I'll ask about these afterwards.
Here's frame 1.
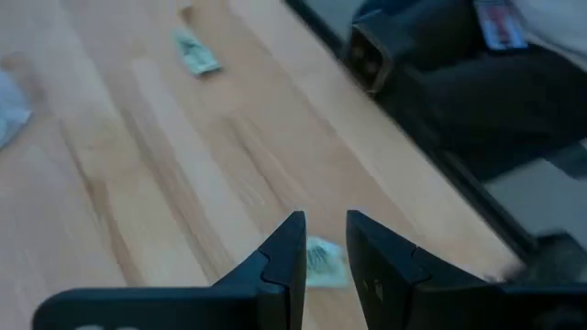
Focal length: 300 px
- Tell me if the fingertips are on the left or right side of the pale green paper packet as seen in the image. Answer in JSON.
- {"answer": "right"}
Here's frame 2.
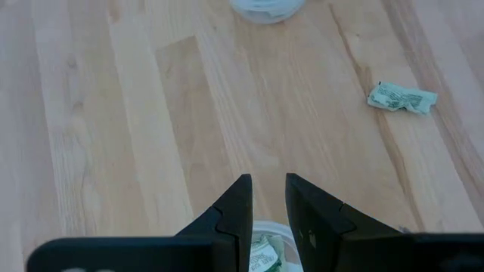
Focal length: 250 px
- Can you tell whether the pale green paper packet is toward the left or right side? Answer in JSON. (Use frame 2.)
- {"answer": "right"}
